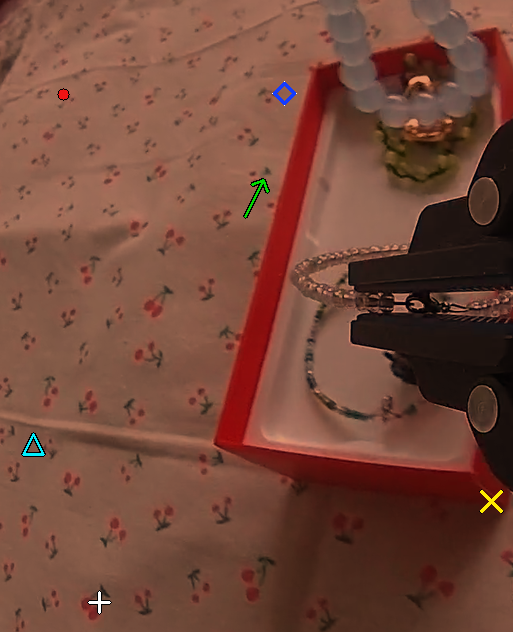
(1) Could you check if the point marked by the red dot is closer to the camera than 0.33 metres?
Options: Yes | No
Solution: No
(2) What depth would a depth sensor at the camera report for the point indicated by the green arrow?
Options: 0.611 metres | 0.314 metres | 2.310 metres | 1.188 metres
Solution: 0.314 metres
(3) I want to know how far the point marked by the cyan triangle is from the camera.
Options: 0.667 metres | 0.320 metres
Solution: 0.320 metres
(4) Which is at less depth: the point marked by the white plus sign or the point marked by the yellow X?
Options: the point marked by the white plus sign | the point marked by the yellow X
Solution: the point marked by the yellow X
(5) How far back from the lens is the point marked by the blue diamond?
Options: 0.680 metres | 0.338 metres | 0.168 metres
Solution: 0.338 metres
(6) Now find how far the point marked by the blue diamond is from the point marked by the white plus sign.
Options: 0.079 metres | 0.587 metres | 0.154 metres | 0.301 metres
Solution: 0.301 metres
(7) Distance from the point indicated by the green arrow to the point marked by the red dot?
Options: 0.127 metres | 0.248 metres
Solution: 0.248 metres
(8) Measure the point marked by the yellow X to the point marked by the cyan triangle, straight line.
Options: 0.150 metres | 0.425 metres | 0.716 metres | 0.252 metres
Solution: 0.252 metres
